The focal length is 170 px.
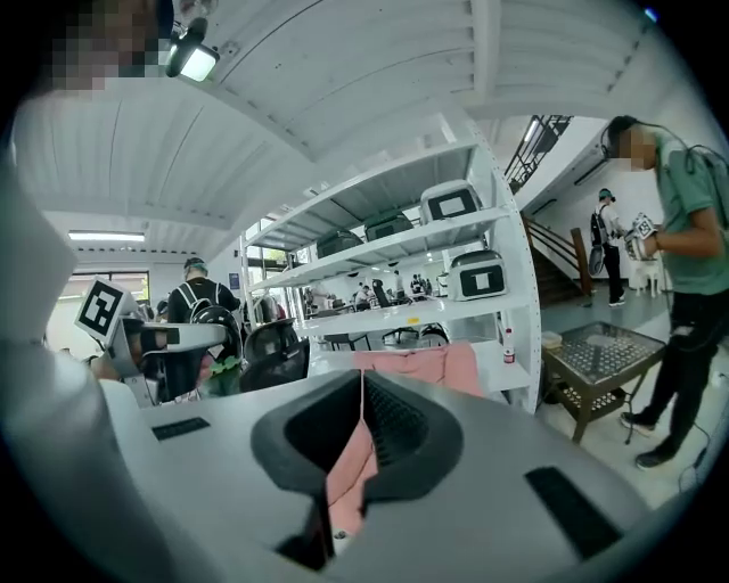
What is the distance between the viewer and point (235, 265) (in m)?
4.499

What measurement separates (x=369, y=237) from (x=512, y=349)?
108.7 cm

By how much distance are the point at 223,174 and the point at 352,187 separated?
1.948m

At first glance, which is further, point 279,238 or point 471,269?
point 279,238

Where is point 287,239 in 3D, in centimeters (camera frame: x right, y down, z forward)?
(-77.7, -49.1, 162.2)

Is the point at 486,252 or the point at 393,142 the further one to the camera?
the point at 393,142

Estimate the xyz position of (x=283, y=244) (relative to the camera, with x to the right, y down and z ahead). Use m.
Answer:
(-0.872, -0.471, 1.715)

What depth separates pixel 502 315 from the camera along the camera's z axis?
3.644ft

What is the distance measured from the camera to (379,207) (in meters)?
1.374

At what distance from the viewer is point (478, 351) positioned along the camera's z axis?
1069 mm

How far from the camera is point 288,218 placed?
1168 millimetres

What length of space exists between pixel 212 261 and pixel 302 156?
403.0 cm

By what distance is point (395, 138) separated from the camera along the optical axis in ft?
4.522

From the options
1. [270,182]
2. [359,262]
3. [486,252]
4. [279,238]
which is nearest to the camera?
[486,252]

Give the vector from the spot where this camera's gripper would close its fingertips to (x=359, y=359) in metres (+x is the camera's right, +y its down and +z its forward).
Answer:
(-0.022, 0.347, 0.819)

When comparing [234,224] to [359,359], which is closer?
[359,359]

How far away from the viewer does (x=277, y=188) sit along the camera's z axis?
2.005 m

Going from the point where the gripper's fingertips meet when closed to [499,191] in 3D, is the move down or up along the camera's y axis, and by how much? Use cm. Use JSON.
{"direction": "up", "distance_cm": 53.2}

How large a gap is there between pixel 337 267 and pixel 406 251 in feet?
1.780

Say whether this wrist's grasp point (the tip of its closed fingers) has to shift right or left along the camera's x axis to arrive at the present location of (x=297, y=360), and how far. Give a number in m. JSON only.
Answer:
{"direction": "left", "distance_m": 0.352}

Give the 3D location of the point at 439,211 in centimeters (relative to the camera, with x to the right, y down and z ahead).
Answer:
(39.6, -40.9, 82.8)

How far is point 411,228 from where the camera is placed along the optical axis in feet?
3.601

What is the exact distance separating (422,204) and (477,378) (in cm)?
90.6

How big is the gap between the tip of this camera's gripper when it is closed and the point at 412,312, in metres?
0.872

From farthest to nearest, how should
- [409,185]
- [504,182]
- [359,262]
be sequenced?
[359,262] → [409,185] → [504,182]

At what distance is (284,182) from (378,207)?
4.886 feet

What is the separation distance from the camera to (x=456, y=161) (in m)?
0.841
